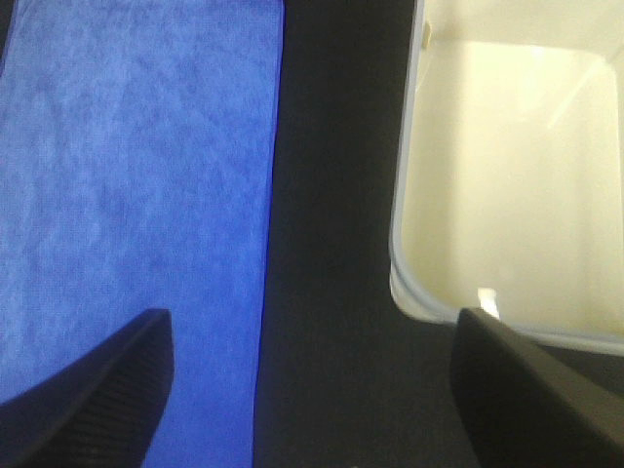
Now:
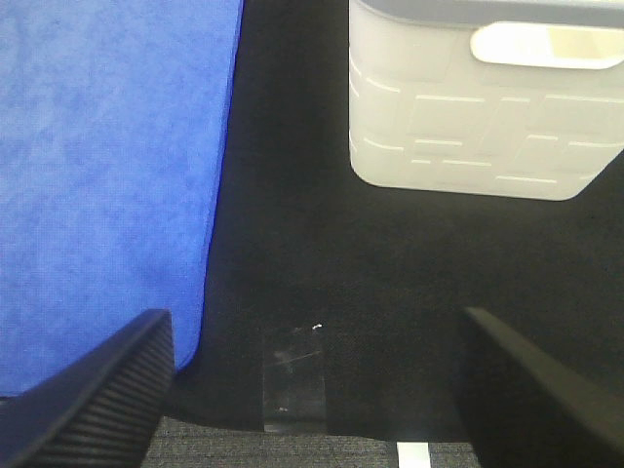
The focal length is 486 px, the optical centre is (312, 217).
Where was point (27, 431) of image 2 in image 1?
on the gripper
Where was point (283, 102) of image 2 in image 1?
[322, 208]
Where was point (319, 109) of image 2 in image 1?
[359, 217]
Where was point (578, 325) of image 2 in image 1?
out of view
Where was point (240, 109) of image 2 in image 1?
[280, 216]
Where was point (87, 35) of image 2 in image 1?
[121, 115]
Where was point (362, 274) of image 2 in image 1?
[397, 423]
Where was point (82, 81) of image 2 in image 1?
[123, 179]
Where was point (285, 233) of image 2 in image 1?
[325, 373]
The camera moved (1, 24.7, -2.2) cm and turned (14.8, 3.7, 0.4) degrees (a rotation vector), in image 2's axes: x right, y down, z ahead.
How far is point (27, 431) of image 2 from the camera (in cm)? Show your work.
In image 1: it moves with the camera, so can't triangulate
Depth ≈ 6.8 cm
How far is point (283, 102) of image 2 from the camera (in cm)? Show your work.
In image 1: (322, 208)
Lens distortion: small
Without the rotation = (322, 208) rotated by (-14.8, -3.7, -0.4) degrees = (291, 336)
Shift in y = 336 - 102 = 234 px
Pixels from centre = 336 - 217 = 119 px
Depth = (focal length · move down - pixels from centre · move ahead) / shift = (486 · 24.7 - 119 · (-2.2)) / 234 = (12004.2 - (-261.8)) / 234 = 12266 / 234 = 52.4 cm
